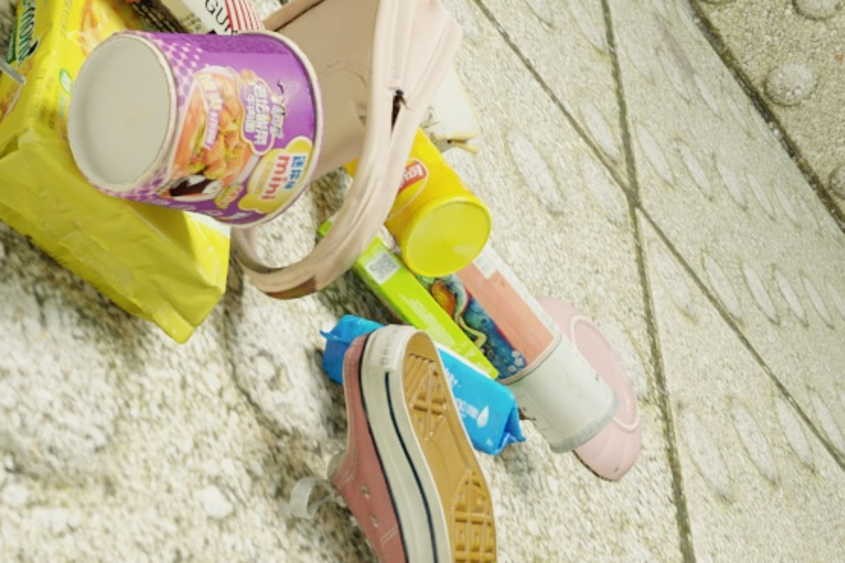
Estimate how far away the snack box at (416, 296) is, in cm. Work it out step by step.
Opposite edges: (378, 234), (495, 378)
Physical size across the view: about 14.0 cm
Size in the image = sqrt((495 - 378)^2 + (378 - 234)^2) = 186 px
Focal length: about 1400 px
Depth = focal length * physical size / size in the image = 1400 * 14.0 / 186 = 105.4 cm
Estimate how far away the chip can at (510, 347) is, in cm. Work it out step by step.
Opposite edges: (457, 270), (597, 436)
Physical size across the view: about 17.4 cm
Size in the image = sqrt((597 - 457)^2 + (436 - 270)^2) = 217 px
Depth = focal length * physical size / size in the image = 1400 * 17.4 / 217 = 112.3 cm
